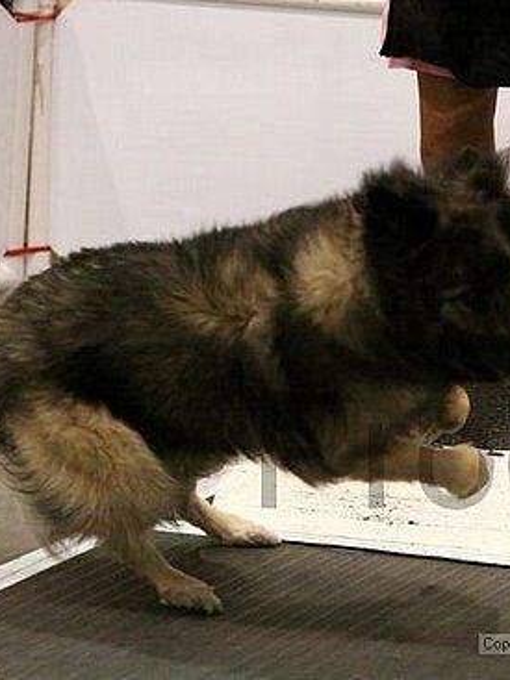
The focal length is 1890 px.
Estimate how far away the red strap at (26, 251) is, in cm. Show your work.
Endpoints: (2, 253), (54, 251)
True span ≈ 17.7 cm
Span in pixels = √((54 - 2)² + (253 - 251)²) = 52 px
Depth = focal length × true span / span in pixels = 1890 × 17.7 / 52 = 643.3 cm
